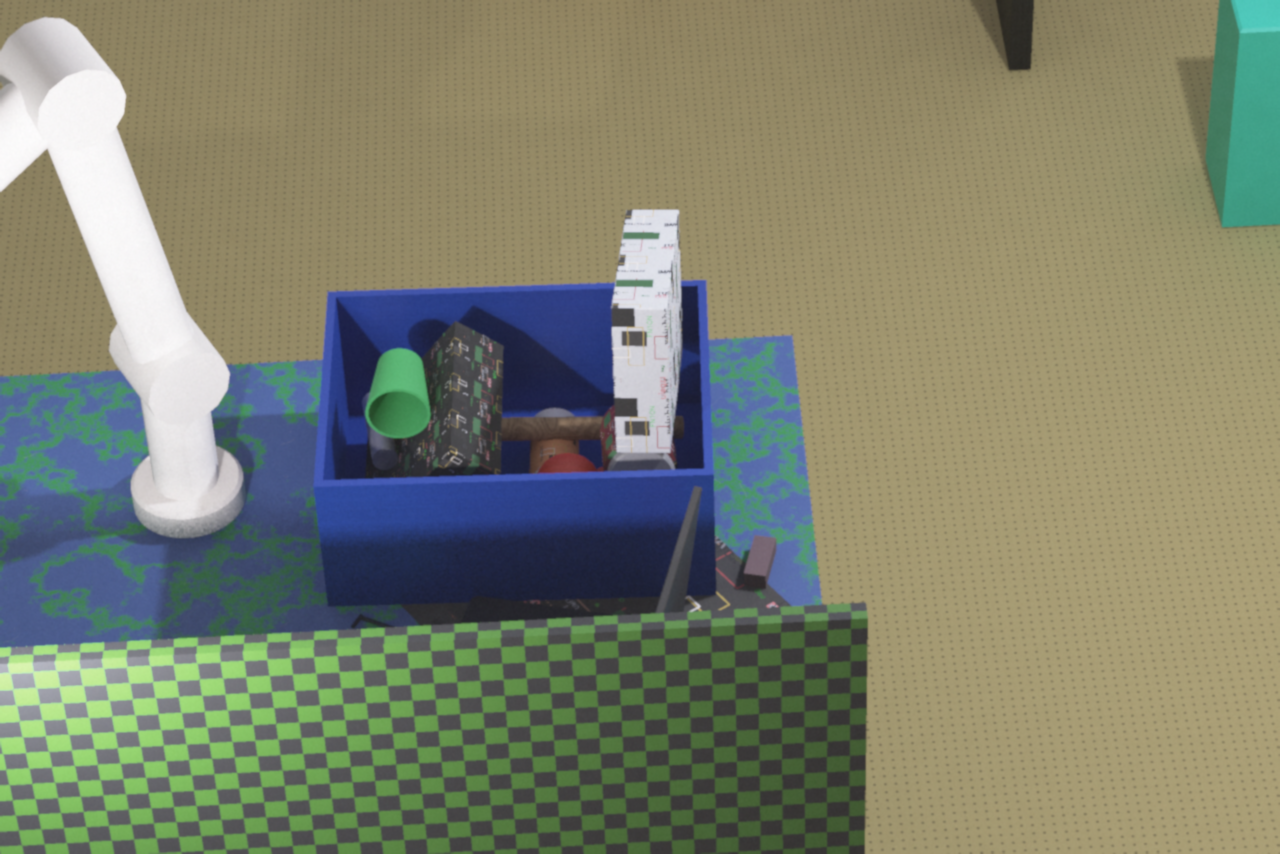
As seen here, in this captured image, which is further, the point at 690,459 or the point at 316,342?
the point at 316,342

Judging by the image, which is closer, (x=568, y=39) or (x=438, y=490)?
(x=438, y=490)

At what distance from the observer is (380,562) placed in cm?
396.1

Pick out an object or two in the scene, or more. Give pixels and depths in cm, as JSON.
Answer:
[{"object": "block", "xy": [760, 561], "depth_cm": 400.6}, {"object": "box", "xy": [647, 331], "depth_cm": 384.9}]

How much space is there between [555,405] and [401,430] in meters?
0.25

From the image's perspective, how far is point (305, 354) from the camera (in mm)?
5284

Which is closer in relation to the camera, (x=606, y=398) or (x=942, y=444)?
(x=606, y=398)

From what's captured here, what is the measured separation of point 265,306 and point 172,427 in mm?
1364

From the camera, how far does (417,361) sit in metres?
4.03

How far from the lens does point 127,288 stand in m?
3.86

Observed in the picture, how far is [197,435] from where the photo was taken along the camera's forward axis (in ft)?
13.21

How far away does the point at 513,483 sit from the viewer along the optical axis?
3.89m

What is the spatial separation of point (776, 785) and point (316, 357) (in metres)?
1.82

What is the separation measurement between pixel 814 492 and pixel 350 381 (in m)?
1.03

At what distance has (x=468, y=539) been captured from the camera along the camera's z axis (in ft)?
12.93

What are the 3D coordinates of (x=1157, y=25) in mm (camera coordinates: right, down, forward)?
(767, -595, 5770)

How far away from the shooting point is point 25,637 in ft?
13.07

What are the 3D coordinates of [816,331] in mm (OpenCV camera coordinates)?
(240, -130, 5287)
